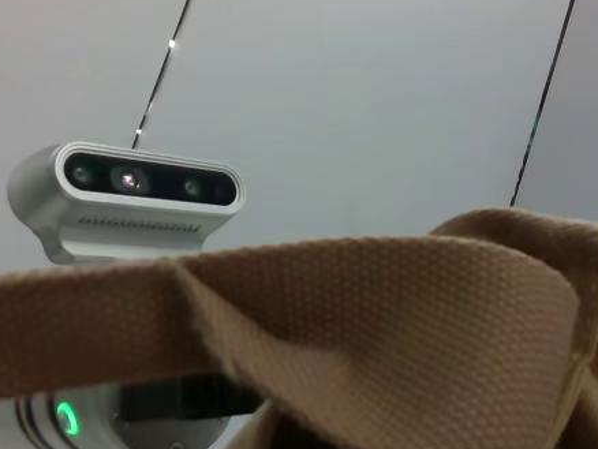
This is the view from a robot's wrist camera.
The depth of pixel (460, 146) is 88.2 centimeters.
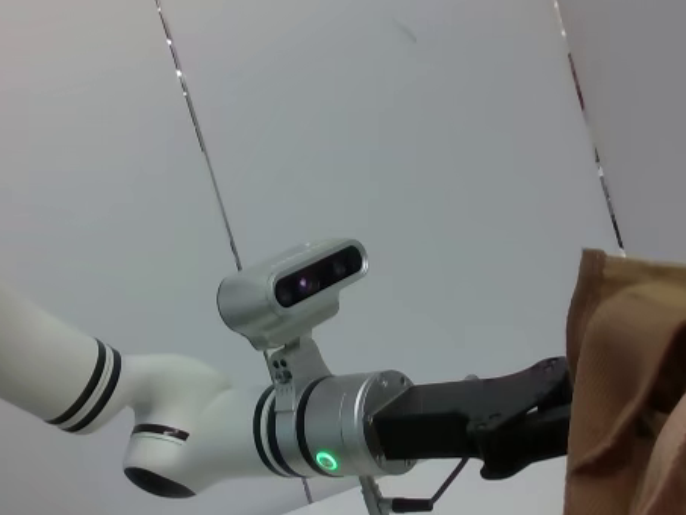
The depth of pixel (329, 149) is 93.2 centimeters.
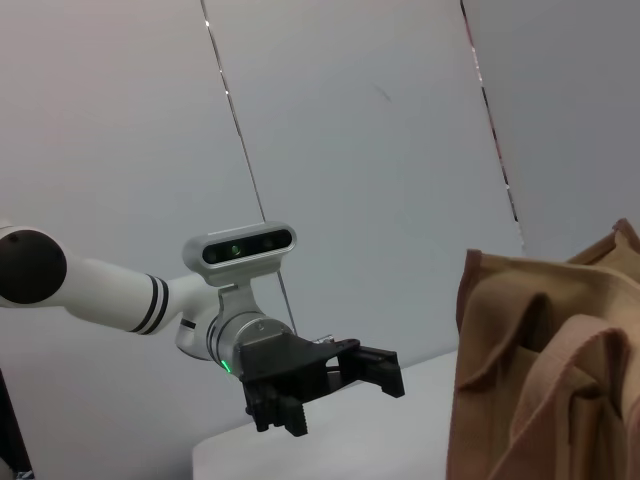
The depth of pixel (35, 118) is 85.4 centimeters.
